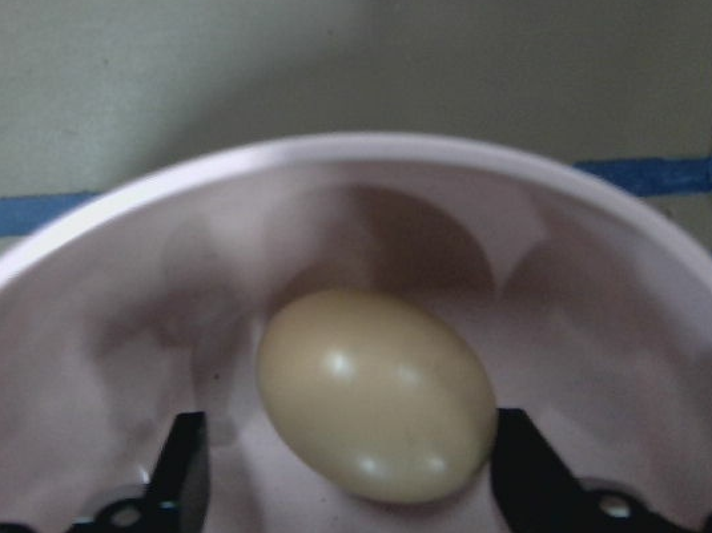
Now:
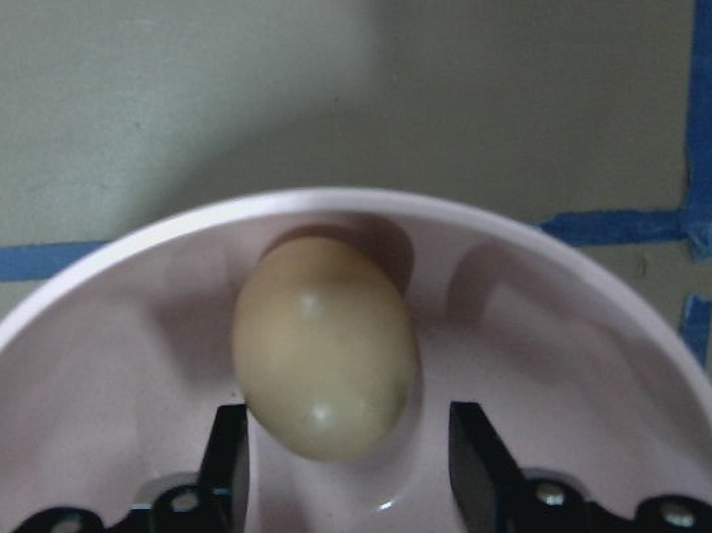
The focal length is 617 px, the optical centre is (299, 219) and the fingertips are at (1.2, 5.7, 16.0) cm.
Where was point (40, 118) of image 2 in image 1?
out of view
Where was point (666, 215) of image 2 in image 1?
[694, 165]
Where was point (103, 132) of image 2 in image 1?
[66, 69]
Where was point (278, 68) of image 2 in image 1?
out of view
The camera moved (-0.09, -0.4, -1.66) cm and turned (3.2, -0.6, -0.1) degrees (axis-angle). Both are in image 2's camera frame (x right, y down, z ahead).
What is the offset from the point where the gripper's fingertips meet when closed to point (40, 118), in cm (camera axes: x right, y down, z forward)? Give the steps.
Match in image 1: out of view, so can't triangulate
Depth ≈ 16.1 cm
Right of the camera = (x − centre x) × depth ÷ focal length = (40 − 299) × 16.1 ÷ 617 = -6.8 cm
Down from the camera = (y − centre y) × depth ÷ focal length = (118 − 219) × 16.1 ÷ 617 = -2.6 cm
From the fingertips = (right, down, depth) − fingertips = (-6.8, -2.6, 16.1) − (1.2, 5.7, 16.0) = (-8.0, -8.3, 0.1) cm
Is that point where the fingertips would close? no
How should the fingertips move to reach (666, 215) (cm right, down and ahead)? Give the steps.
Match in image 1: (694, 165)
Lens distortion: small
Corrected for the turn = (694, 165) rotated by (-3.2, 0.6, 0.1) degrees = (702, 200)
Disparity in x = 702 − 666 = 36 px
Pixels from centre = 702 − 299 = 403 px
Depth = (focal length × move right − pixels from centre × move ahead) ÷ disparity = (617 × (-0.09) − 403 × (-1.66)) ÷ 36 = (-55.53 − (-668.98)) ÷ 36 = 613.45 ÷ 36 = 17.0 cm
Right of the camera = (x − centre x) × depth ÷ focal length = (666 − 299) × 17.0 ÷ 617 = 10.1 cm
Down from the camera = (y − centre y) × depth ÷ focal length = (215 − 219) × 17.0 ÷ 617 = -0.1 cm
From the fingertips = (right, down, depth) − fingertips = (10.1, -0.1, 17.0) − (1.2, 5.7, 16.0) = (8.9, -5.8, 1.0) cm
Is that point where the fingertips would close? no
